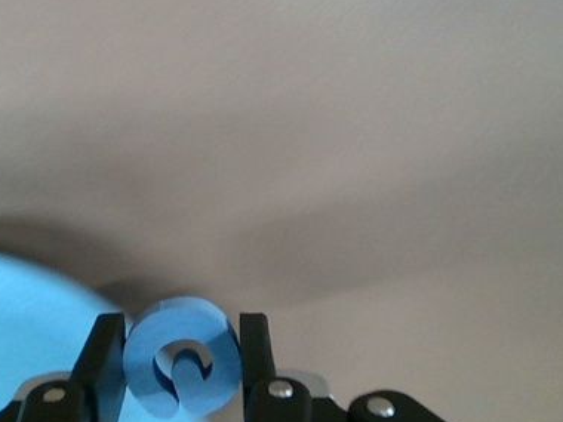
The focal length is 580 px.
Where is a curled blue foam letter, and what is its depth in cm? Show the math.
Location: (181, 362)
Edges: (171, 300), (190, 413)
Size in pixels = sqrt((190 - 171)**2 + (413 - 300)**2) = 115 px
Actual size ~ 3.0 cm
Distance = focal length * actual size / size in pixels = 580 * 3.0 / 115 = 15.1 cm
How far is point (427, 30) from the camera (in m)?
0.195
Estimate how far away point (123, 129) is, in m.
0.204
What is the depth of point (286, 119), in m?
0.202
